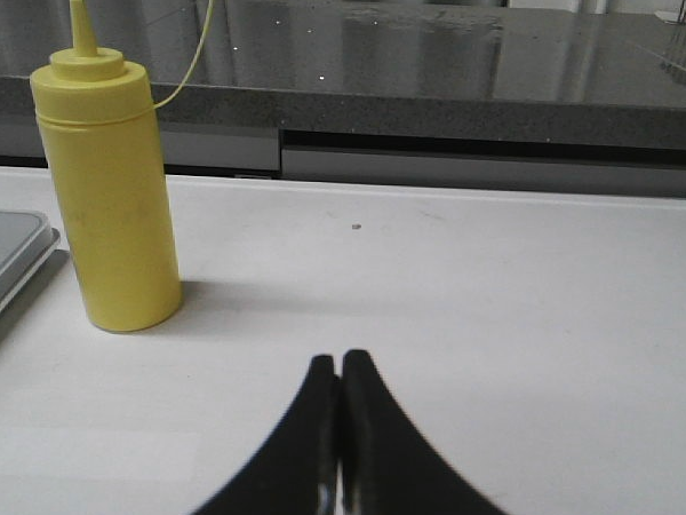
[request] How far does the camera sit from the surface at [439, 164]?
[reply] 57.8 cm
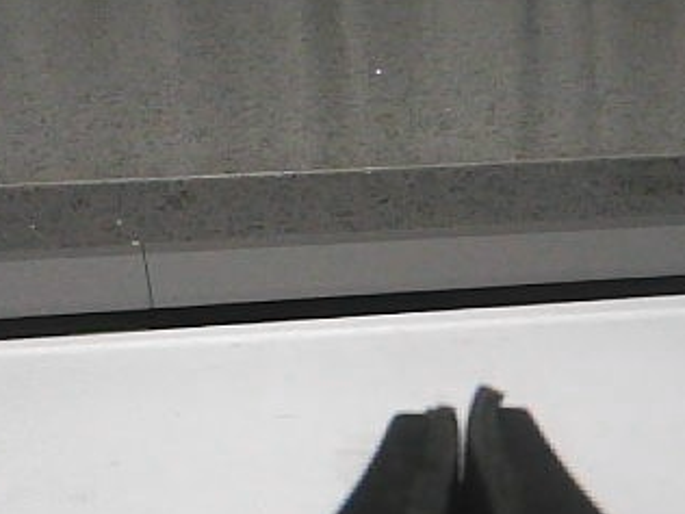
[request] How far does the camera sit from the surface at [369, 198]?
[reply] 58.6 cm
